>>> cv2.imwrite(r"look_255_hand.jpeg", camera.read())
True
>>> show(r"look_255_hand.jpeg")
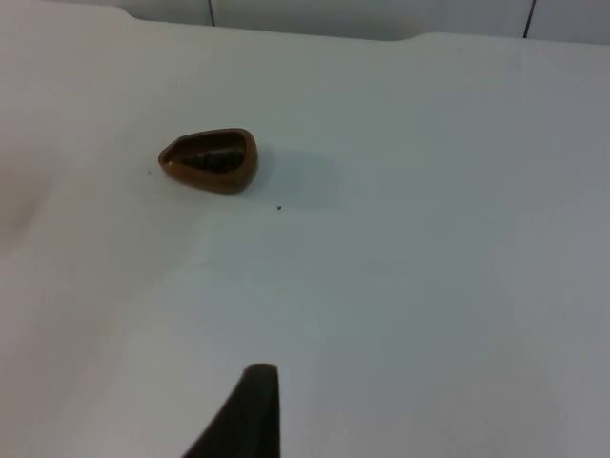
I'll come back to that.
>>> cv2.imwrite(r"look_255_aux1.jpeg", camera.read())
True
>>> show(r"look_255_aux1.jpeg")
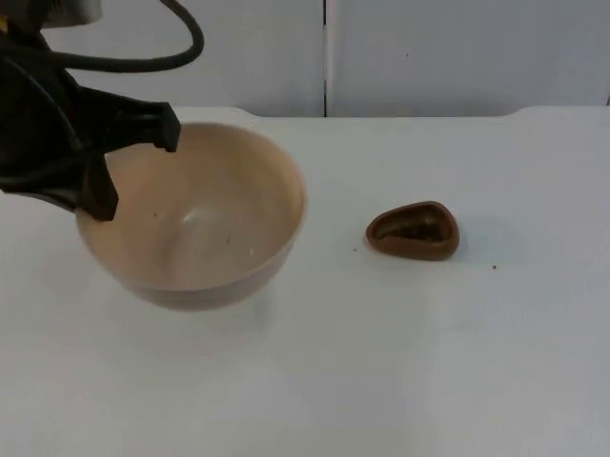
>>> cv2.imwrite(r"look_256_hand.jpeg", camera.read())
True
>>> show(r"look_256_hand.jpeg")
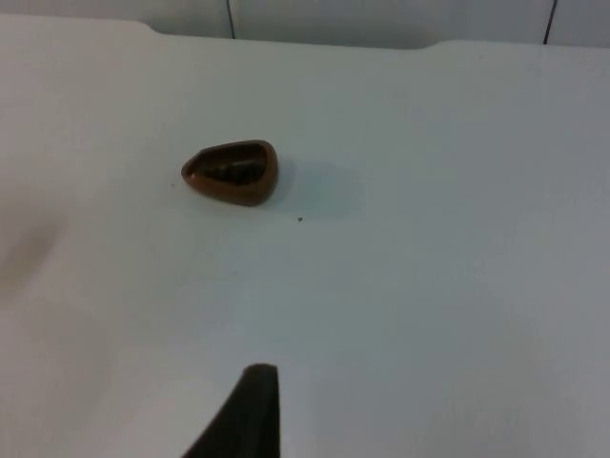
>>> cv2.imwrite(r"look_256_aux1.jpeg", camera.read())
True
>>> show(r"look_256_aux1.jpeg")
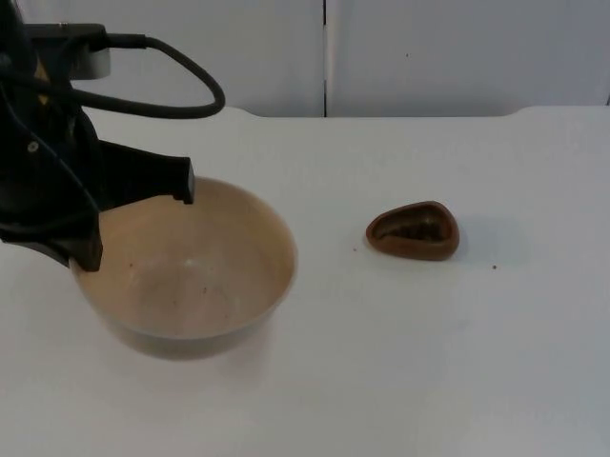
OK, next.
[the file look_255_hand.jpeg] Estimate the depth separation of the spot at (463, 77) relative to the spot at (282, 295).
188 millimeters

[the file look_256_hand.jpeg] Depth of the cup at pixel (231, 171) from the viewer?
582 millimeters

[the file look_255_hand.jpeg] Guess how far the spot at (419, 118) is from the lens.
614 millimeters

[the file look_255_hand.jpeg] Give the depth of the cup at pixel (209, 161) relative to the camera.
574 millimeters

